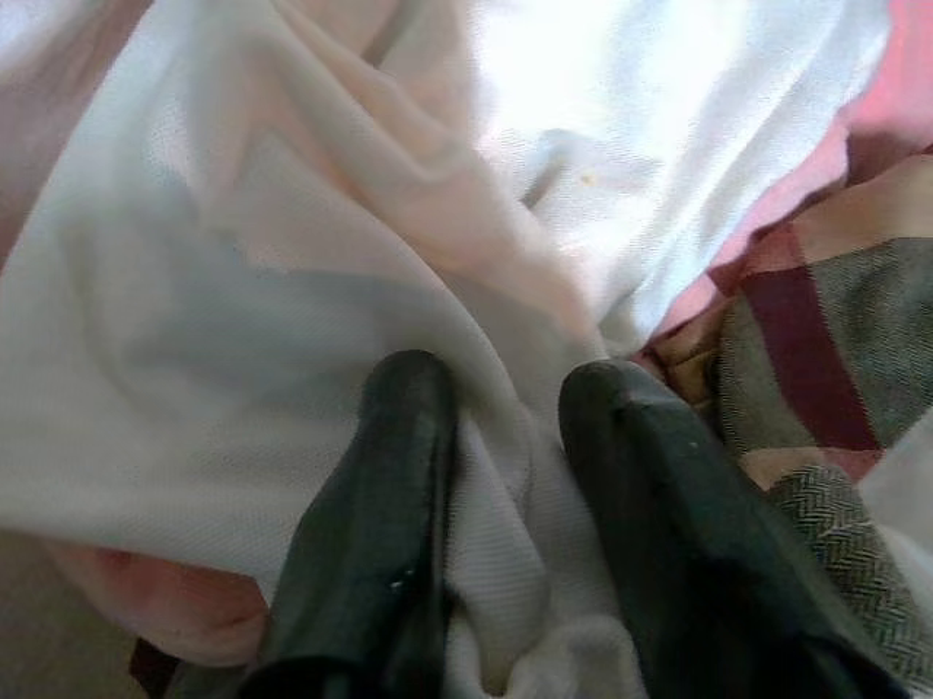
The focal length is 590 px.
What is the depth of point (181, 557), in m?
0.095
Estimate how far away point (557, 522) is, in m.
0.088
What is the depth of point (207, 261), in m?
0.098
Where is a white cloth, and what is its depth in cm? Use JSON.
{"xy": [302, 190], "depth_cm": 9.4}
